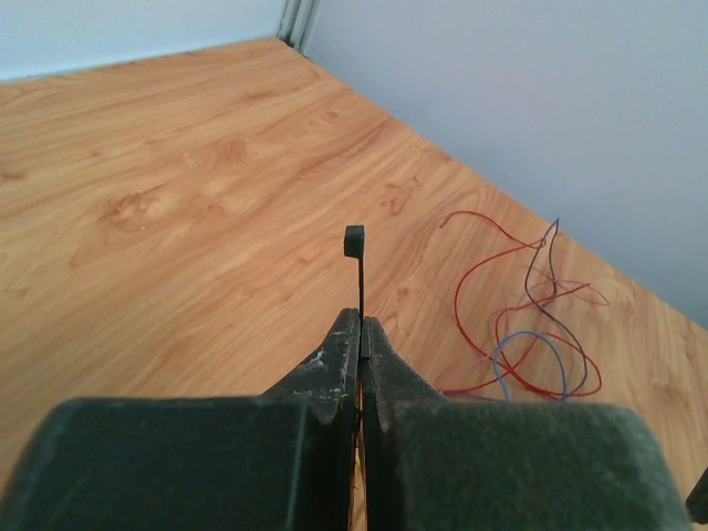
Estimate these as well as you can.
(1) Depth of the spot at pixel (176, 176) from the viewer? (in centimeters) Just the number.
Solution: 33.0
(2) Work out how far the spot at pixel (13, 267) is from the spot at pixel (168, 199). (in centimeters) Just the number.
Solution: 10.5
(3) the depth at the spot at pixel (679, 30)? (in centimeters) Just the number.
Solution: 43.7
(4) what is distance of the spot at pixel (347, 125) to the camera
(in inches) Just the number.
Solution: 19.3
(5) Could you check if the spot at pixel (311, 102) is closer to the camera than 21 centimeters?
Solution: nope
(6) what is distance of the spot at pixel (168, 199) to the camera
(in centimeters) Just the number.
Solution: 31.1
